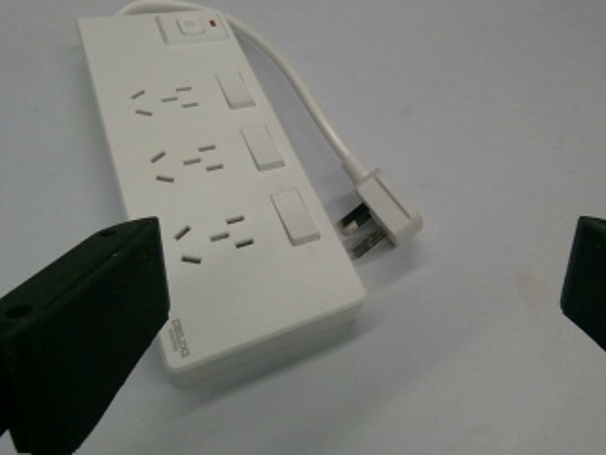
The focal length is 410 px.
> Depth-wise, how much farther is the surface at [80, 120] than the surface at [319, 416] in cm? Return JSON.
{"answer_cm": 7}
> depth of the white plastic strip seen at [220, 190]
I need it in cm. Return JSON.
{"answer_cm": 20}
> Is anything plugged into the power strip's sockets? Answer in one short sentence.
No, nothing is plugged into its sockets.
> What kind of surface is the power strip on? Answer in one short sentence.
It is on a plain, pale greyish surface.
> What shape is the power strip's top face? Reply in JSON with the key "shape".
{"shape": "rectangular"}
